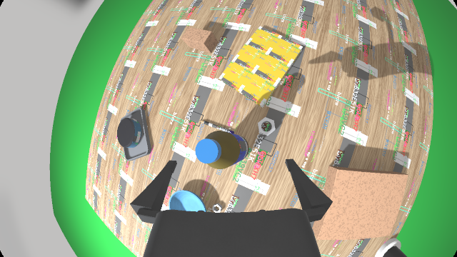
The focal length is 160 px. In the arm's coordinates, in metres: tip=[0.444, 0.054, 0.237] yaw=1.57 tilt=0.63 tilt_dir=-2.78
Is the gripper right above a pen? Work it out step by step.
Pen: at (217, 126)
Spot straight below the gripper: (254, 152)
Gap right in the image ≈ -0.077 m
Gap up in the image ≈ 0.056 m
Image right, in the arm's axes = (cos(yaw), sin(yaw)) = (cos(1.57), sin(1.57)) = (0.001, 1.000)
Image up, in the arm's axes = (-sin(yaw), cos(yaw)) = (-1.000, 0.001)
Move = gap right * image right + gap up * image up = -0.077 * (0.001, 1.000) + 0.056 * (-1.000, 0.001) = (-0.056, -0.077) m
Target = tip + move = (0.444, 0.054) + (-0.056, -0.077) = (0.388, -0.023) m
Distance to move = sqrt((-0.056)^2 + (-0.077)^2) = 0.095 m
Lined up (within 0.02 m)? 0.095 >= 0.02, so no
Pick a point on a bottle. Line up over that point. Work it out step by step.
Bottle: at (226, 150)
Spot straight below the gripper: (254, 152)
Gap right in the image ≈ -0.022 m
Gap up in the image ≈ 0.009 m
Image right, in the arm's axes = (cos(yaw), sin(yaw)) = (cos(1.57), sin(1.57)) = (0.001, 1.000)
Image up, in the arm's axes = (-sin(yaw), cos(yaw)) = (-1.000, 0.001)
Move = gap right * image right + gap up * image up = -0.022 * (0.001, 1.000) + 0.009 * (-1.000, 0.001) = (-0.009, -0.022) m
Target = tip + move = (0.444, 0.054) + (-0.009, -0.022) = (0.435, 0.032) m
Distance to move = sqrt((-0.009)^2 + (-0.022)^2) = 0.024 m
Lined up before moving (within 0.02 m)? 0.024 >= 0.02, so no
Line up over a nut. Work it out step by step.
Nut: at (266, 120)
Spot straight below the gripper: (254, 152)
Gap right in the image ≈ 0.028 m
Gap up in the image ≈ 0.063 m
Image right, in the arm's axes = (cos(yaw), sin(yaw)) = (cos(1.57), sin(1.57)) = (0.001, 1.000)
Image up, in the arm's axes = (-sin(yaw), cos(yaw)) = (-1.000, 0.001)
Move = gap right * image right + gap up * image up = 0.028 * (0.001, 1.000) + 0.063 * (-1.000, 0.001) = (-0.063, 0.028) m
Target = tip + move = (0.444, 0.054) + (-0.063, 0.028) = (0.381, 0.082) m
Distance to move = sqrt((-0.063)^2 + 0.028^2) = 0.069 m
Lined up before moving (within 0.02 m)? 0.069 >= 0.02, so no
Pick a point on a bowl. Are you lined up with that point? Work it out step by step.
Bowl: at (186, 201)
Spot straight below the gripper: (254, 152)
Gap right in the image ≈ -0.160 m
Gap up in the image ≈ -0.121 m
Image right, in the arm's axes = (cos(yaw), sin(yaw)) = (cos(1.57), sin(1.57)) = (0.001, 1.000)
Image up, in the arm's axes = (-sin(yaw), cos(yaw)) = (-1.000, 0.001)
Move = gap right * image right + gap up * image up = -0.160 * (0.001, 1.000) + (-0.121) * (-1.000, 0.001) = (0.121, -0.160) m
Target = tip + move = (0.444, 0.054) + (0.121, -0.160) = (0.565, -0.106) m
Distance to move = sqrt(0.121^2 + (-0.160)^2) = 0.201 m
Lined up (within 0.02 m)? 0.201 >= 0.02, so no
